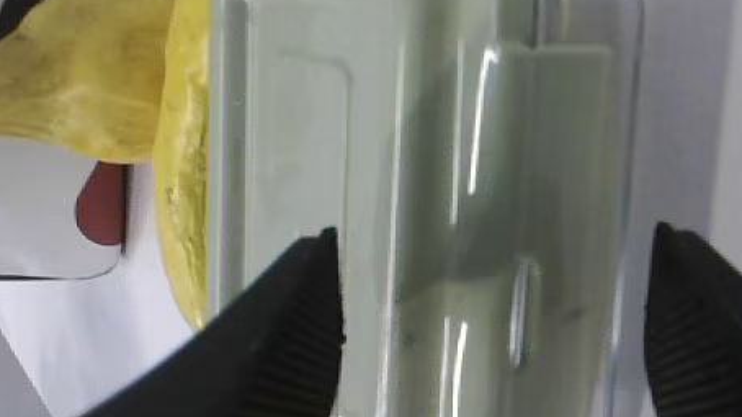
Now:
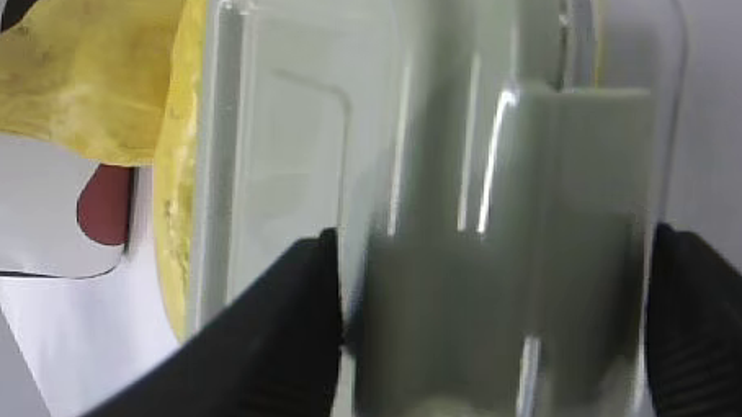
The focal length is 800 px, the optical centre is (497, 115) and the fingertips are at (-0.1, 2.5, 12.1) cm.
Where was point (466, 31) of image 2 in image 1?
[452, 2]
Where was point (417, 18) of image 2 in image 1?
out of view
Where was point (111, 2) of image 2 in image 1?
[103, 6]
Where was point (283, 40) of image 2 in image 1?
[285, 21]
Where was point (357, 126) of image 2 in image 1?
[358, 92]
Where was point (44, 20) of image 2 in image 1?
[41, 26]
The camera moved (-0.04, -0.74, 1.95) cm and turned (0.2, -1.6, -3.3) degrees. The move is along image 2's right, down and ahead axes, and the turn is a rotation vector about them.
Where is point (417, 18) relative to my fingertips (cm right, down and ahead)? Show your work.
In image 1: out of view, so can't triangulate
Estimated depth ≈ 10.6 cm
Right of the camera = (x − centre x) × depth / focal length = (417 − 497) × 10.6 / 800 = -1.1 cm
Down from the camera = (y − centre y) × depth / focal length = (18 − 115) × 10.6 / 800 = -1.3 cm
From the fingertips = (right, down, depth) − fingertips = (-1.1, -1.3, 10.6) − (-0.1, 2.5, 12.1) = (-1.0, -3.8, -1.5) cm
Would the fingertips close on that exact spot? no
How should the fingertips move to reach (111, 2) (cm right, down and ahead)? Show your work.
In image 1: (103, 6)
Lens distortion: small
Without the rotation = (103, 6) rotated by (-0.2, 1.6, 3.3) degrees = (137, -11)
Parallax in x = 137 − 111 = 26 px
Pixels from centre = 137 − 497 = -360 px
Depth = (focal length × move right − pixels from centre × move ahead) / parallax = (800 × (-0.04) − (-360) × 1.95) / 26 = (-32 − (-702)) / 26 = 670 / 26 = 25.8 cm
Right of the camera ≈ -12.3 cm
Down from the camera ≈ -3.6 cm
From the fingertips = (right, down, depth) − fingertips = (-12.3, -3.6, 25.8) − (-0.1, 2.5, 12.1) = (-12.2, -6.1, 13.7) cm
Would the fingertips close on that exact spot? no
